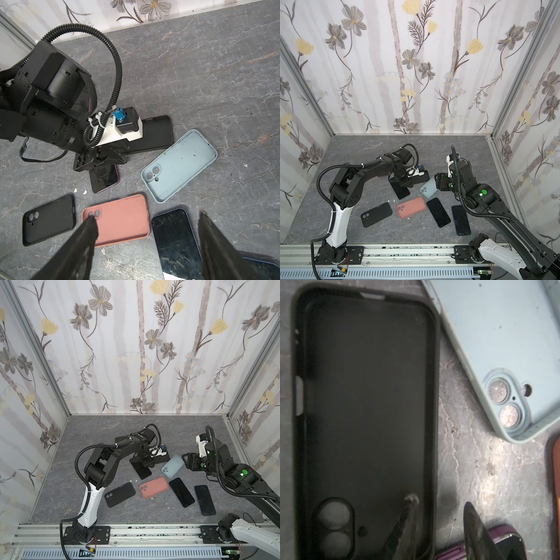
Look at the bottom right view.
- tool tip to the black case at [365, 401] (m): 0.07
